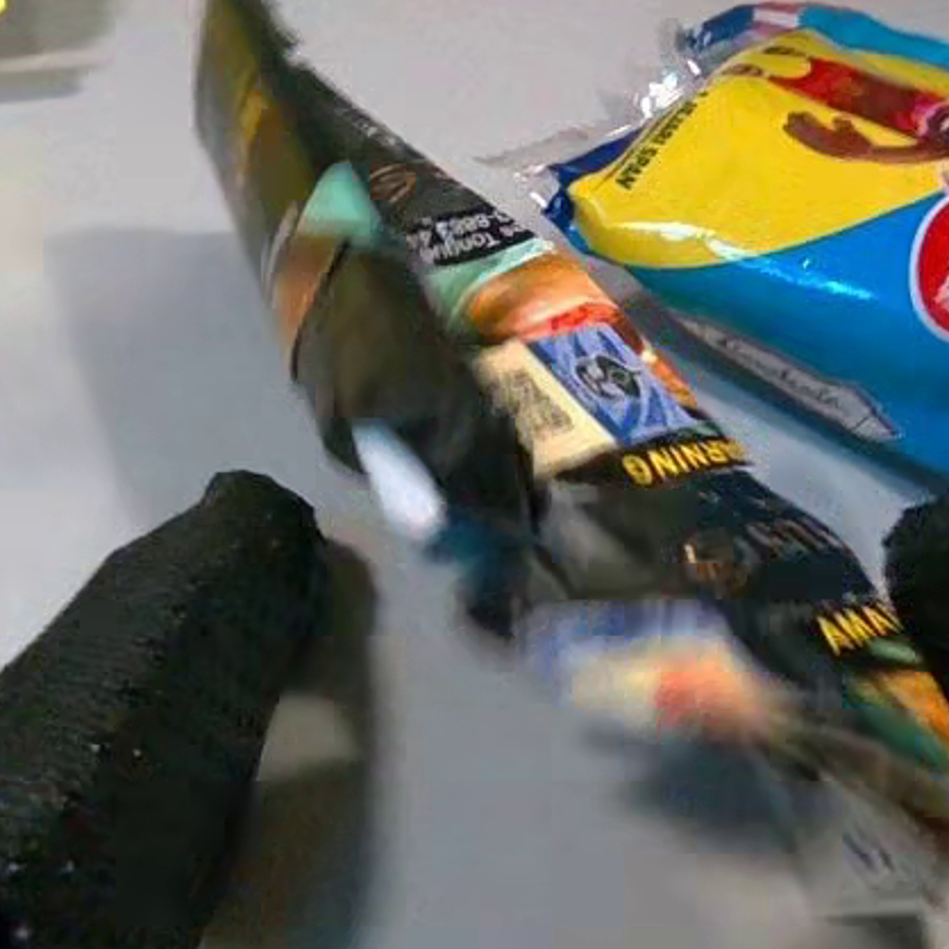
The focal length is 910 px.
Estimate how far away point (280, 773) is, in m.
0.088
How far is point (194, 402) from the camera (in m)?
0.121
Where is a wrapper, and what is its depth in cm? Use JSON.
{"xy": [530, 477], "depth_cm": 8.5}
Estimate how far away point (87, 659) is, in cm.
6.5
